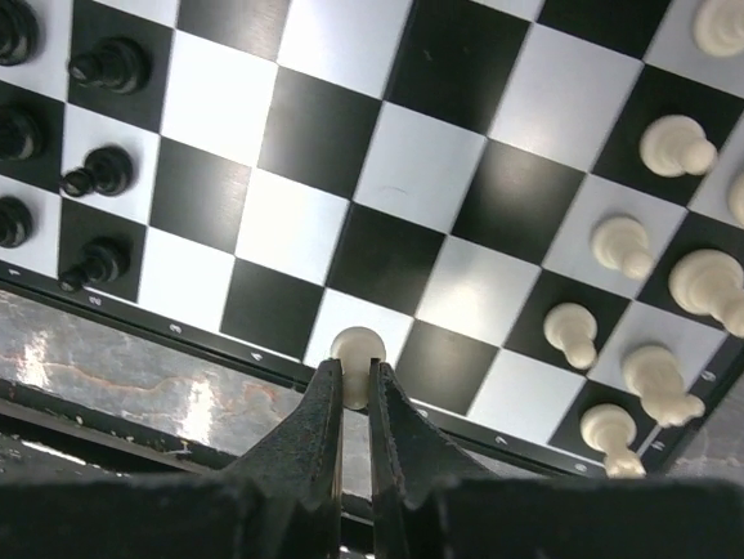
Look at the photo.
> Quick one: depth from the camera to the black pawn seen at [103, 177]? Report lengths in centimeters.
17.3cm
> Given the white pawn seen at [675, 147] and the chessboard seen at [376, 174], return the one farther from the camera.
the chessboard
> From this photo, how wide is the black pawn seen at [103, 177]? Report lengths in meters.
0.014m
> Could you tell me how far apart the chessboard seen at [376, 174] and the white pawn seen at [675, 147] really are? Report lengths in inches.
3.2in
